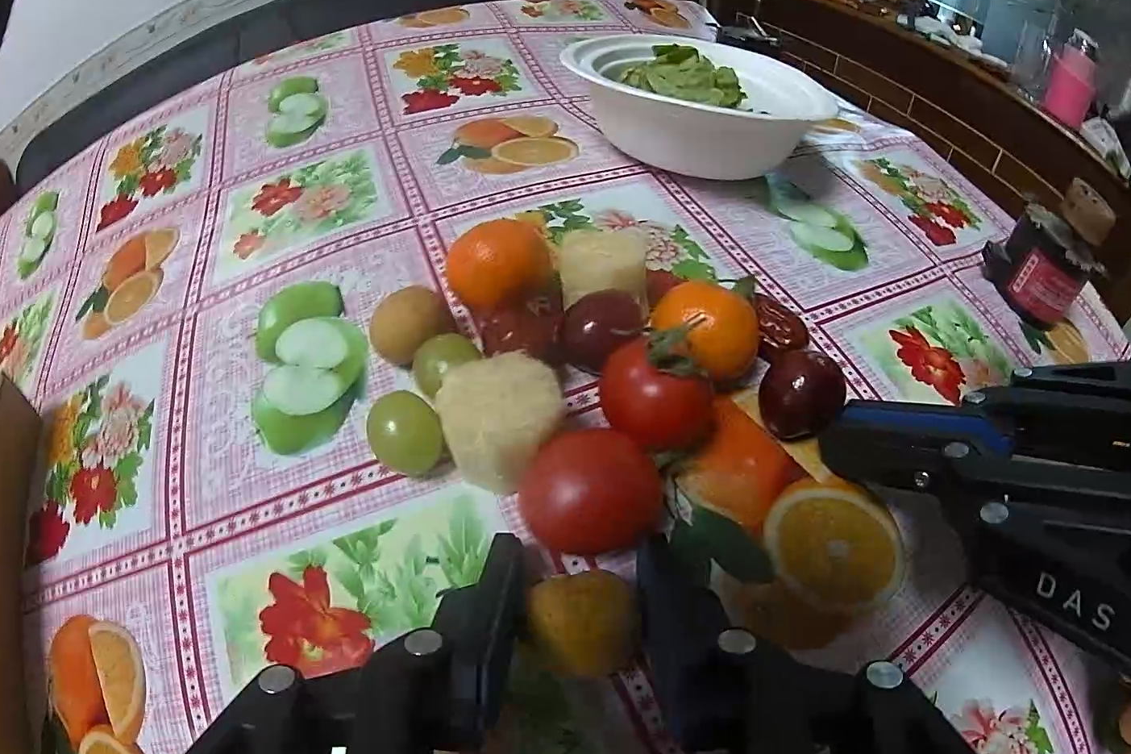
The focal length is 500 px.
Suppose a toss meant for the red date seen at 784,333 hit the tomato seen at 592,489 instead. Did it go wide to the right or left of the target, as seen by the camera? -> left
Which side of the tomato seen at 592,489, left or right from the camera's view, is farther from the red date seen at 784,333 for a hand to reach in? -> left
